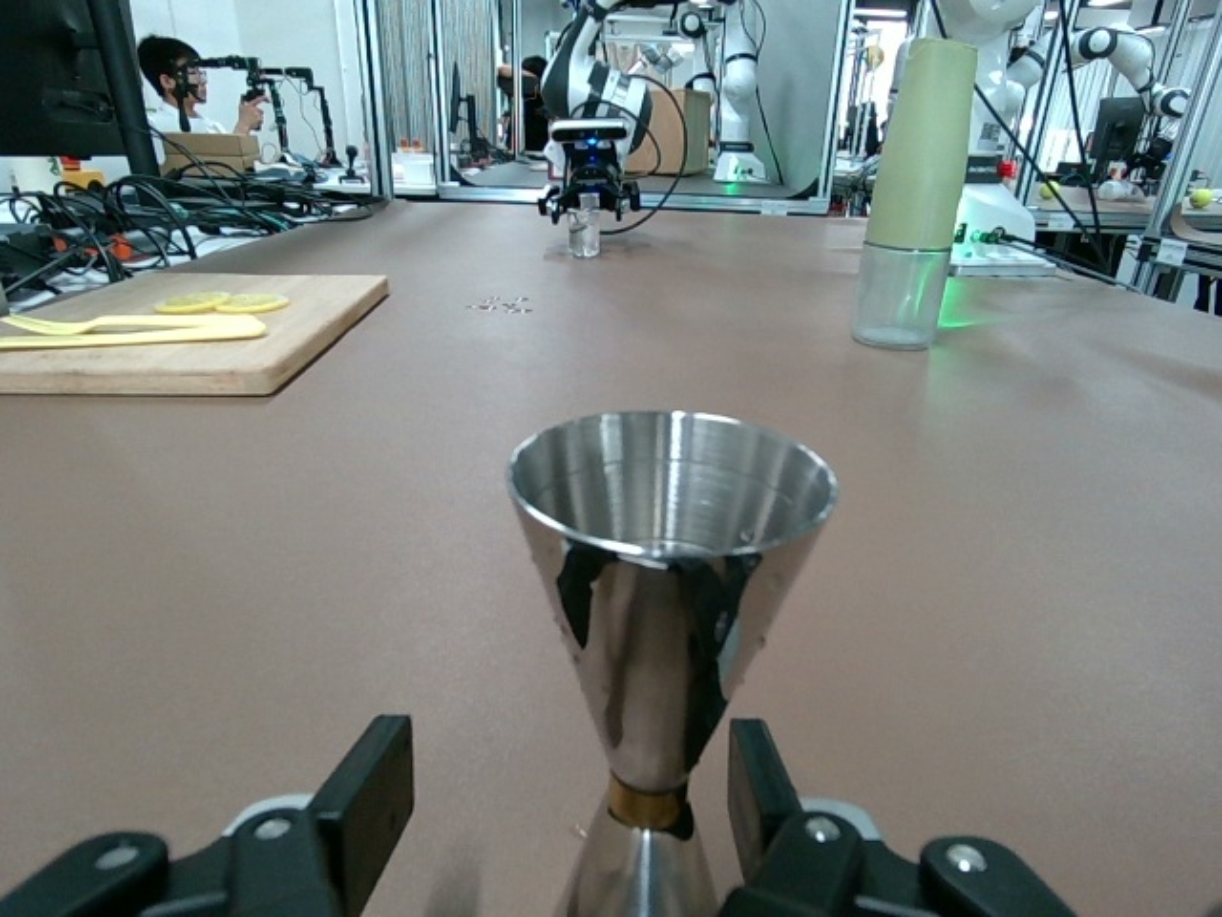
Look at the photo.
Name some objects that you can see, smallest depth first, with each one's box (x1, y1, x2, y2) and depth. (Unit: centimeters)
silver metal jigger: [508, 413, 836, 917], 12.7 cm
yellow fork: [0, 313, 235, 336], 51.4 cm
light green cylinder: [867, 38, 978, 250], 57.6 cm
small clear glass: [852, 243, 951, 350], 61.3 cm
wooden cutting board: [0, 271, 388, 395], 61.4 cm
small clear glass: [567, 193, 601, 258], 104.9 cm
black monitor: [0, 0, 158, 176], 108.9 cm

